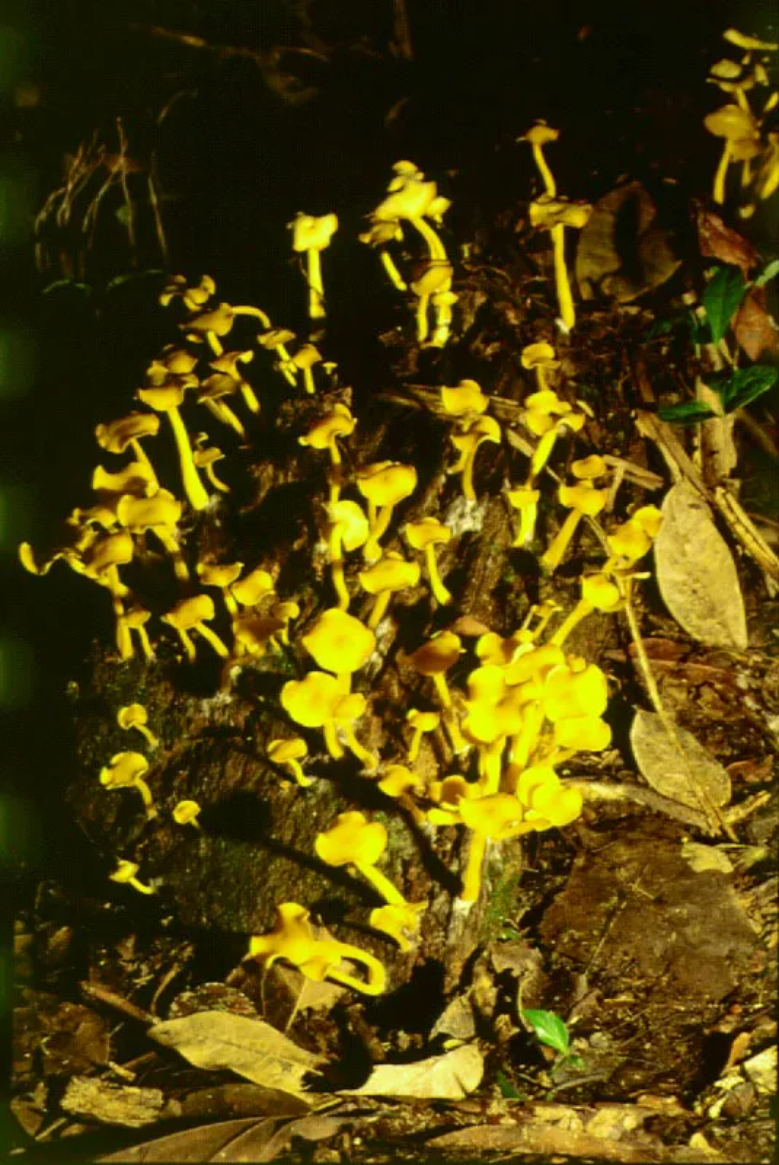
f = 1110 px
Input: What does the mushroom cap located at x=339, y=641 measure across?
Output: 24 mm
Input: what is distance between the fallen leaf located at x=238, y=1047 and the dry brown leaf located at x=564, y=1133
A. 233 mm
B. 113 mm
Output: B
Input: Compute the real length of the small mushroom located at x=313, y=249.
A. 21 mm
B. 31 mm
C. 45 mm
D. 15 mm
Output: C
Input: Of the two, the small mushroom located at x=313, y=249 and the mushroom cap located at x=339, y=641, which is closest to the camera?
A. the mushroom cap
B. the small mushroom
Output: A
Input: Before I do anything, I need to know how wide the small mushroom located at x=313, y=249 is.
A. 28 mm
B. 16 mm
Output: B
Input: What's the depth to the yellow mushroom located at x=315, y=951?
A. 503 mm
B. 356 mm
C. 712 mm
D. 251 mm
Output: B
